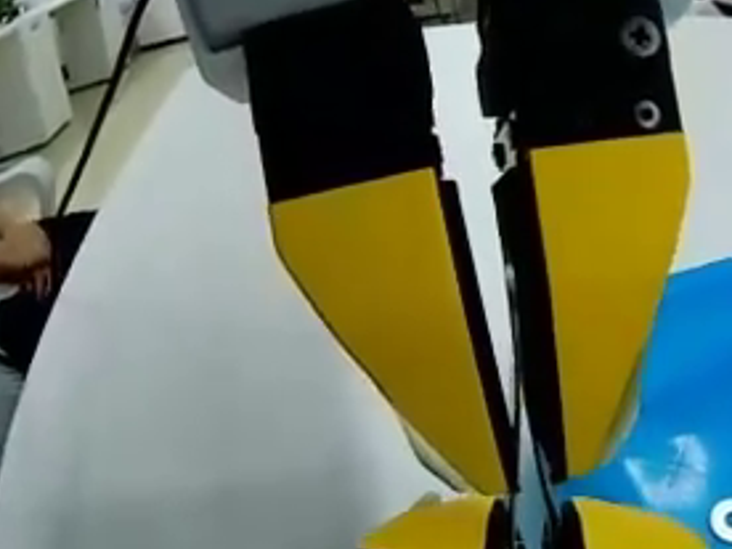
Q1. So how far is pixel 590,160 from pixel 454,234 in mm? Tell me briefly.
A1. Taking depth into account, pixel 590,160 and pixel 454,234 are 19 mm apart.

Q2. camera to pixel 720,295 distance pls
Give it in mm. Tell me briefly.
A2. From where the picture was taken, pixel 720,295 is about 160 mm away.

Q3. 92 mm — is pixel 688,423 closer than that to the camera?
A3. no

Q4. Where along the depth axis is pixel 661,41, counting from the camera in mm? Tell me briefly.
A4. Relative to the camera, pixel 661,41 sits at a depth of 59 mm.

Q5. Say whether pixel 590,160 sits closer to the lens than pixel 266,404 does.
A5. yes

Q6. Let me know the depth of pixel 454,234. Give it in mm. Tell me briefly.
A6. Pixel 454,234 lies at roughly 67 mm from the camera.

